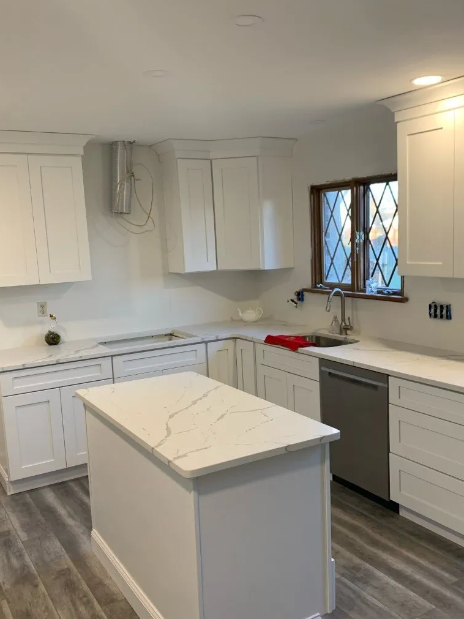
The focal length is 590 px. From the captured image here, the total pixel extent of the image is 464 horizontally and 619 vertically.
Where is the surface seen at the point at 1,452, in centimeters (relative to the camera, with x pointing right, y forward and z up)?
(-156, 399, -97)

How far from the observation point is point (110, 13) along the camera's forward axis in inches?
77.4

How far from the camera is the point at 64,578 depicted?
282 centimetres

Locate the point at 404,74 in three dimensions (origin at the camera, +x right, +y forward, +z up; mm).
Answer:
(827, 2818, 1122)

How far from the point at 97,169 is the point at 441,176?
2.56 metres

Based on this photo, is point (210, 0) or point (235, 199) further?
point (235, 199)

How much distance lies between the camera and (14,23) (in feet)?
6.67

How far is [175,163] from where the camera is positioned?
4.52 metres

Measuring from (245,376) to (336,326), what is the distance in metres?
0.82

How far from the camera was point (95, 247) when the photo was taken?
457 centimetres

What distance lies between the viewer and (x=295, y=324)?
485 centimetres

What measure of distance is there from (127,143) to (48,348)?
1.62 m

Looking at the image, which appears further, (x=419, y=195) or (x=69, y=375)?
(x=69, y=375)

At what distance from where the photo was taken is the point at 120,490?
8.58ft

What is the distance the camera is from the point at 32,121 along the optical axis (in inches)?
140

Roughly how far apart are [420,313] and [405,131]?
1117 millimetres

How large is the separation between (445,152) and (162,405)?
1970mm

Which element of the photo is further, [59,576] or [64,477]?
[64,477]

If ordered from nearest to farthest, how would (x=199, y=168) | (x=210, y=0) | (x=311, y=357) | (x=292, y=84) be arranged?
(x=210, y=0)
(x=292, y=84)
(x=311, y=357)
(x=199, y=168)

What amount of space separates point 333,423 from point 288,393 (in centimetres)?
50

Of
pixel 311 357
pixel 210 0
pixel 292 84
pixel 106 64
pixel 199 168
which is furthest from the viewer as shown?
pixel 199 168

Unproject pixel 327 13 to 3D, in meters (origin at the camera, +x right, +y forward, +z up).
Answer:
(0.33, 2.03, 1.01)

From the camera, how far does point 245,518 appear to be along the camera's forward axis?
206cm
